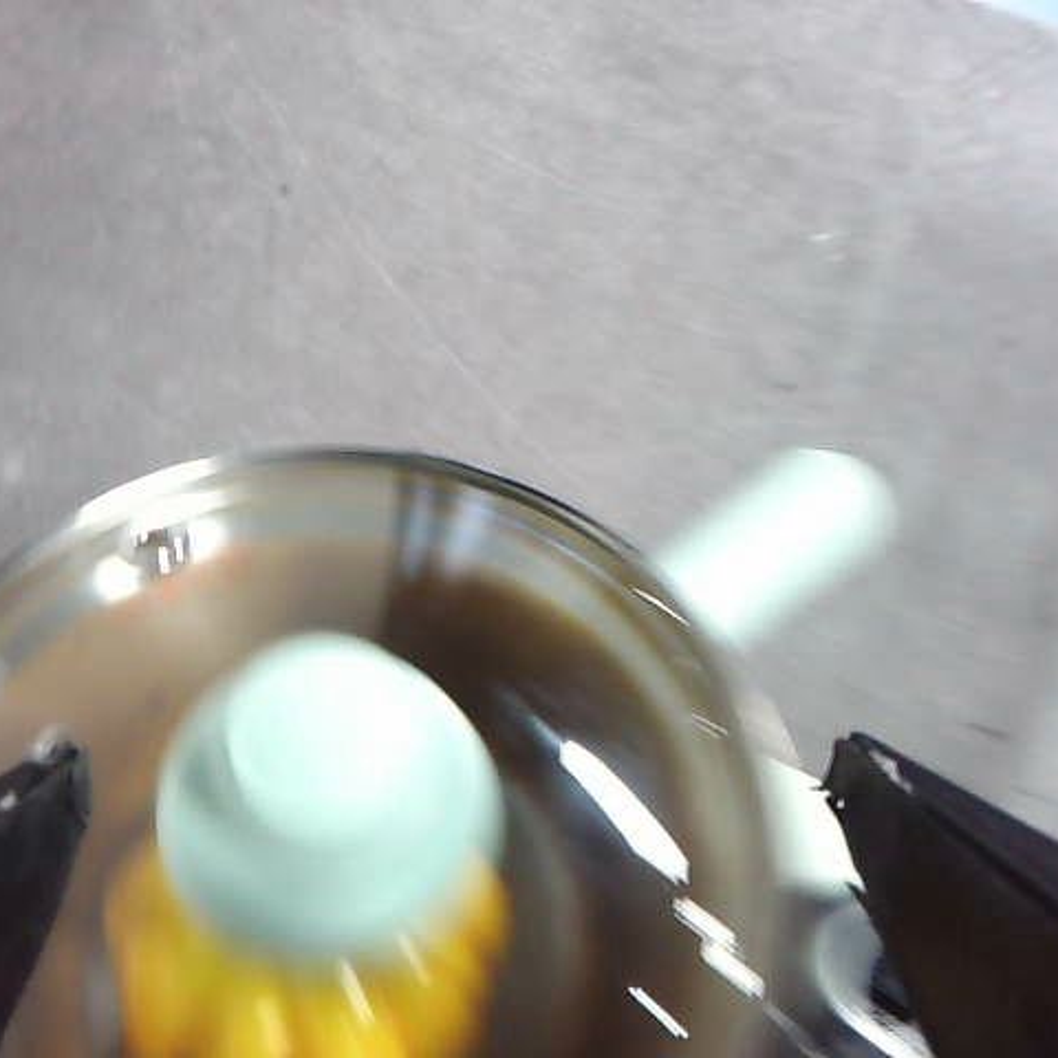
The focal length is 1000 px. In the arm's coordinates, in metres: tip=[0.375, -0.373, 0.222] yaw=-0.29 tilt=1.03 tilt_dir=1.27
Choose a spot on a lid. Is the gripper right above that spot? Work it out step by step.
Lid: pixel (578, 750)
Going straight down, the gripper lands at: (466, 852)
Error right in the picture ≈ 0.022 m
Error up in the picture ≈ 0.034 m
Picture right, in the arm's axes = (cos(yaw), sin(yaw)) = (cos(-0.29), sin(-0.29)) = (0.958, -0.286)
Picture up, in the arm's axes = (-sin(yaw), cos(yaw)) = (0.286, 0.958)
Move = error right × picture right + error up × picture up = 0.022 × (0.958, -0.286) + 0.034 × (0.286, 0.958) = (0.031, 0.026) m
Target = tip + move = (0.375, -0.373) + (0.031, 0.026) = (0.406, -0.347) m
Distance to move = √(0.031² + 0.026²) = 0.040 m
Lined up (within 0.02 m)? 0.040 ≥ 0.02, so no
